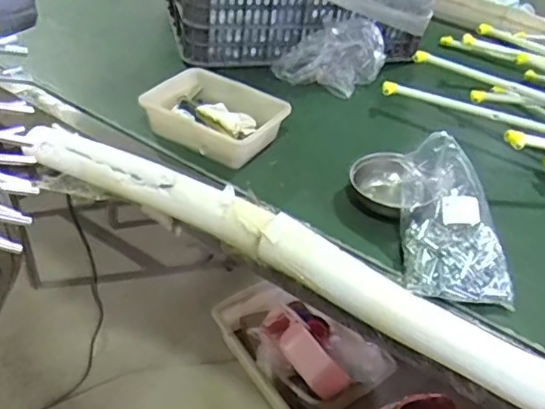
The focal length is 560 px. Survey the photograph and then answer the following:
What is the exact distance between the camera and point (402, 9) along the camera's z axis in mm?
1291

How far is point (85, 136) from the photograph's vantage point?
3.401 feet

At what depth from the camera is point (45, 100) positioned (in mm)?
1106

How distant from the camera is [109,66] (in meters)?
1.238

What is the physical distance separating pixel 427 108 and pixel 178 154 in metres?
0.562

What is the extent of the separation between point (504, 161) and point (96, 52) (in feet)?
3.032

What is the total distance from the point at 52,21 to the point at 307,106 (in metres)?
0.647

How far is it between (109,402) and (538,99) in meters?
1.301

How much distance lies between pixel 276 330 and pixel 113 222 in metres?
0.799

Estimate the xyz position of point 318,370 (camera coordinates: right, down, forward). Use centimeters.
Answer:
(12.7, 46.2, 155.0)

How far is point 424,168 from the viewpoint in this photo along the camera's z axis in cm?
91.2

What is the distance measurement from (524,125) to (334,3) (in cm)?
48.3

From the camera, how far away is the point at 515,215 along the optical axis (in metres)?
1.023

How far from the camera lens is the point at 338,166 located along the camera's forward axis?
1089 millimetres

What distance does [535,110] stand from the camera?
3.971ft

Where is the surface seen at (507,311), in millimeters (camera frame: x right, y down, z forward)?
(345, 156, 814)

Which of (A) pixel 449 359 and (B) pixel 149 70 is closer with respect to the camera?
(A) pixel 449 359

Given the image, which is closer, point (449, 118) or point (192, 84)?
point (192, 84)

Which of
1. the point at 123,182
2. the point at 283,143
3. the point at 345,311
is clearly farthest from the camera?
the point at 283,143

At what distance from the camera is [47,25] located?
51.74 inches

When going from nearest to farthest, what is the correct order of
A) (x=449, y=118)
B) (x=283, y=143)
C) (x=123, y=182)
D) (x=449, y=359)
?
(x=449, y=359) → (x=123, y=182) → (x=283, y=143) → (x=449, y=118)

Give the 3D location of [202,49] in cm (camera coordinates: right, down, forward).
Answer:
(-15.6, -34.3, 124.8)

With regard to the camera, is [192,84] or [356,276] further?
[192,84]
